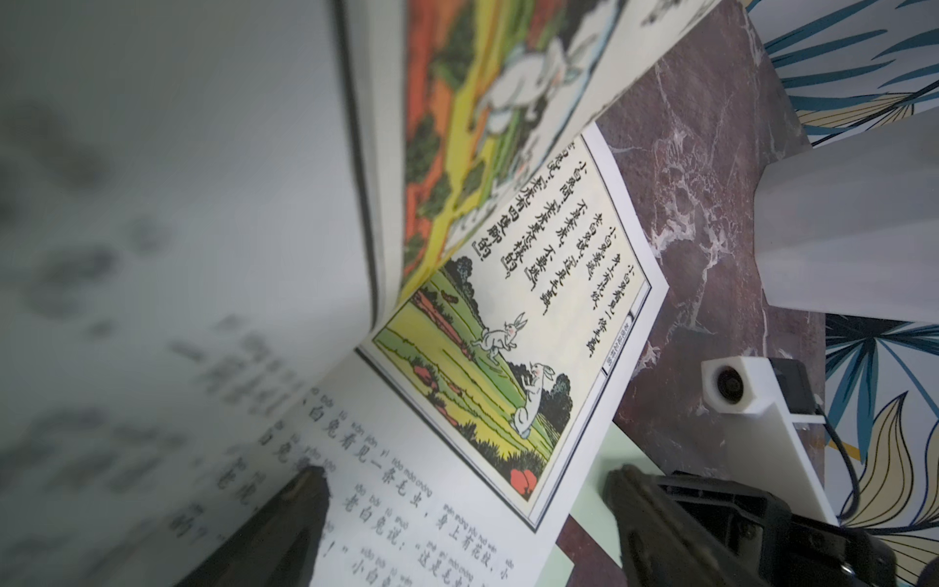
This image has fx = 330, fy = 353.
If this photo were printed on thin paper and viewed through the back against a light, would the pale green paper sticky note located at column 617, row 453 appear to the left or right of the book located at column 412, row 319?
Left
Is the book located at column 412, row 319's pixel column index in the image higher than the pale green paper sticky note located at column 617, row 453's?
No
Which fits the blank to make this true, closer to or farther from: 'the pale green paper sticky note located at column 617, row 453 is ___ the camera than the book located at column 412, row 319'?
Farther from
